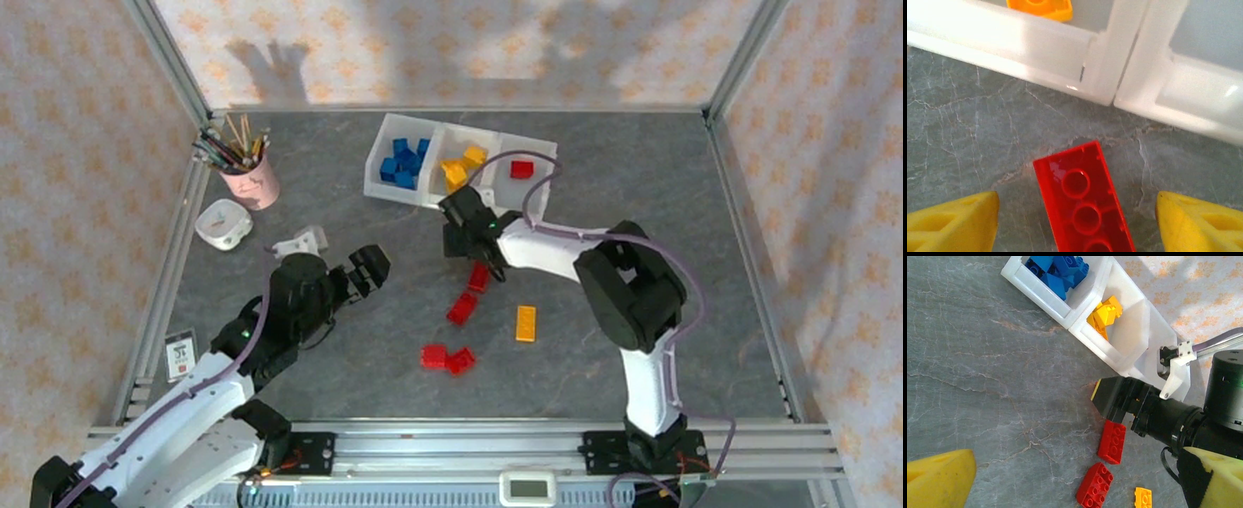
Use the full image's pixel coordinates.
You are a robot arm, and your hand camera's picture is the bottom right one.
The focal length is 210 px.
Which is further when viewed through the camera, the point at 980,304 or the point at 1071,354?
the point at 1071,354

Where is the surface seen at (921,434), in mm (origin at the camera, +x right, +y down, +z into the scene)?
(-139, 48, 188)

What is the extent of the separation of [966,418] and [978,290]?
17.1 centimetres

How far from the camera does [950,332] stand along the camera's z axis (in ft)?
0.764

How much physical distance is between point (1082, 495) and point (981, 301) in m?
0.285

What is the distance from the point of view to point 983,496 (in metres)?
0.205

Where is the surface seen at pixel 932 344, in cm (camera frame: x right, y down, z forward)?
(-14.8, -4.0, 21.7)

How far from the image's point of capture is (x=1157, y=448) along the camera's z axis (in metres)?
0.430

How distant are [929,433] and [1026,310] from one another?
20.9 cm

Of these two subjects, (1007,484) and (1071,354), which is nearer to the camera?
(1007,484)

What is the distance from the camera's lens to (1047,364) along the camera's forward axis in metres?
0.309

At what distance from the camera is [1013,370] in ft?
0.886

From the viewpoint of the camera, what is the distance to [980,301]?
269 mm

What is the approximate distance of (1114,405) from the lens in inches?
10.60

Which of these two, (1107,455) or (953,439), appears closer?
(953,439)

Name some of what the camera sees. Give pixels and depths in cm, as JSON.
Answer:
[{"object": "red legos", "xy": [1095, 485], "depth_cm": 27.5}]

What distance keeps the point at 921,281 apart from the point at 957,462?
0.240 m

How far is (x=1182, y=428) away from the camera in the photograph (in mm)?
221
